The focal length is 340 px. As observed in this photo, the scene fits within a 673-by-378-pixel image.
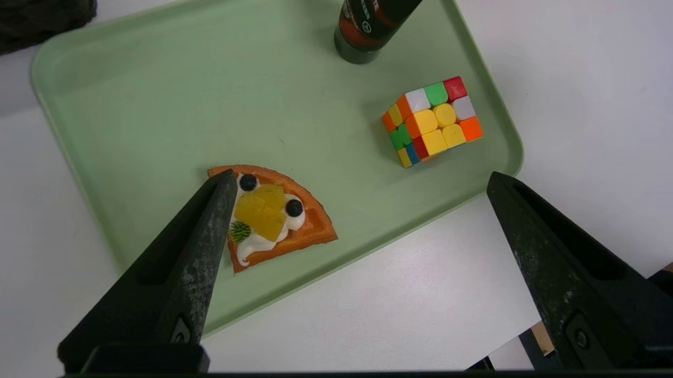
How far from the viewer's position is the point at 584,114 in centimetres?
37.6

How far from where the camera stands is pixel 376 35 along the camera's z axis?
27.1 centimetres

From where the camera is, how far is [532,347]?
0.33 meters

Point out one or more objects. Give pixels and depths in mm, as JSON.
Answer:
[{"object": "waffle", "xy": [273, 215], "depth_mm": 242}]

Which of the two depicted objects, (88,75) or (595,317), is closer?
(595,317)

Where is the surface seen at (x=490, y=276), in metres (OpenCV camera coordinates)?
(0.152, 0.084, 0.330)

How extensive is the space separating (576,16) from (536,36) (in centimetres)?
6.6

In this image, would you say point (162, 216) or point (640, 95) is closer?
point (162, 216)

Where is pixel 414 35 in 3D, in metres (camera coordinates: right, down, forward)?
(0.080, -0.158, 0.344)

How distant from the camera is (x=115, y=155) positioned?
0.902 ft

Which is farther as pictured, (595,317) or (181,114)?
(181,114)

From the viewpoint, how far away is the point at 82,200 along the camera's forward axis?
0.27 meters

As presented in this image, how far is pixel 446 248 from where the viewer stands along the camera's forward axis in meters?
0.32

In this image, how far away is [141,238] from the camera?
0.27 meters

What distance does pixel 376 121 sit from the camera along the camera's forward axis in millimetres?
324

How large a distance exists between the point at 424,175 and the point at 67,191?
30.5 centimetres

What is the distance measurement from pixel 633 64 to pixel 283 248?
45.9 cm

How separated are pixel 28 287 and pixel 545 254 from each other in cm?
33.7
